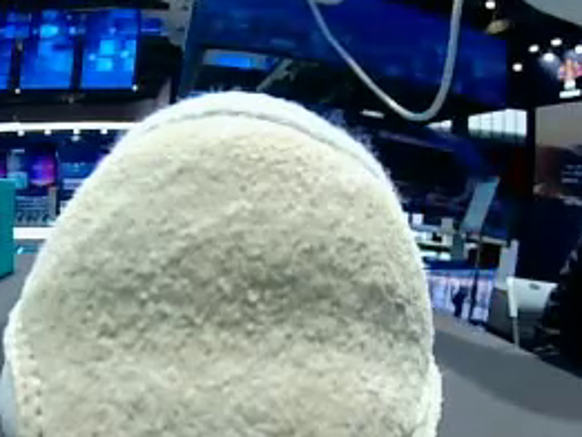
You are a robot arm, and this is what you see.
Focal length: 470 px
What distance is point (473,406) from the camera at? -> 28 cm
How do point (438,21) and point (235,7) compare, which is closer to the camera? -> point (235,7)
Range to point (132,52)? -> 531 cm
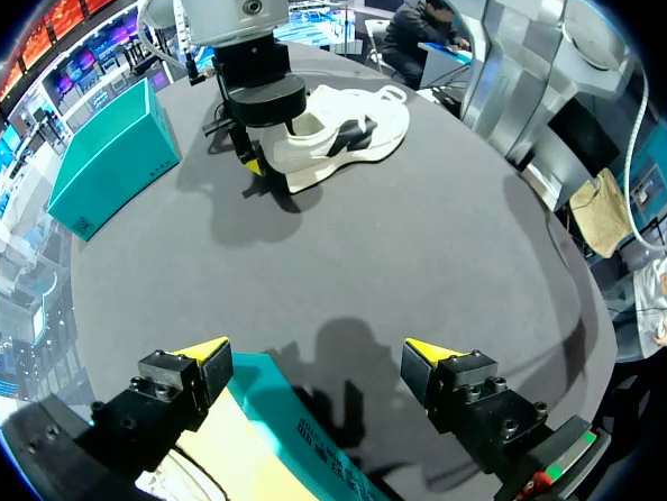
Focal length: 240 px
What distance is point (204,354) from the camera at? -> 8 cm
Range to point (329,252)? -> 31 cm
